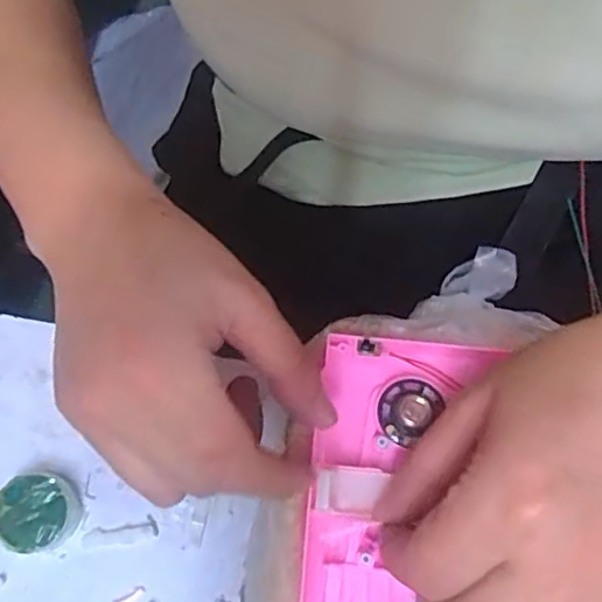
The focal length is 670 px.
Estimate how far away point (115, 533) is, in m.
0.292
